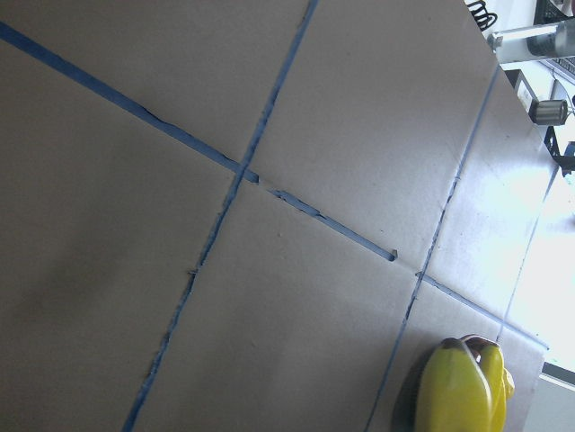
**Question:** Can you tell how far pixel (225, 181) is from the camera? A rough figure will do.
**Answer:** 0.41 m

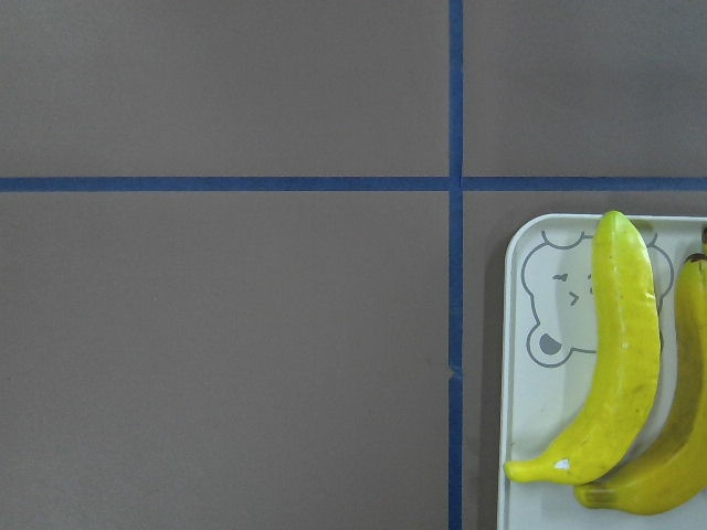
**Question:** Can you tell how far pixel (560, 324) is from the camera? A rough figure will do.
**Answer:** 0.37 m

